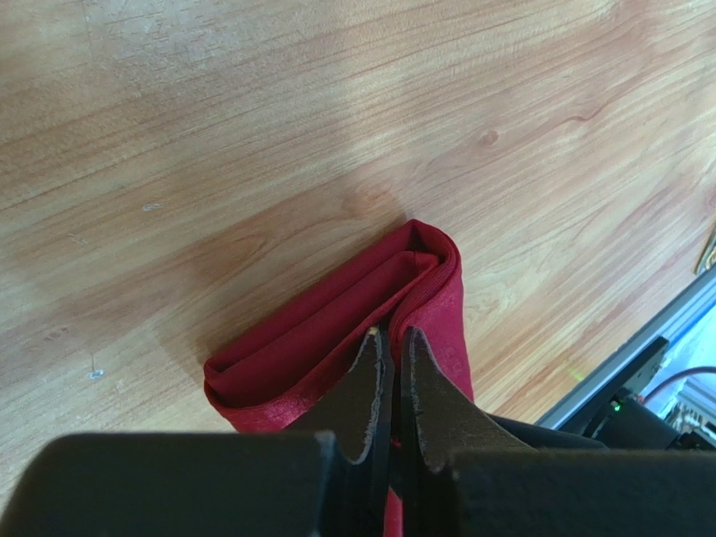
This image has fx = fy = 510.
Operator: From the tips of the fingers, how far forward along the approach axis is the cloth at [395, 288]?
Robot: 0.8 inches.
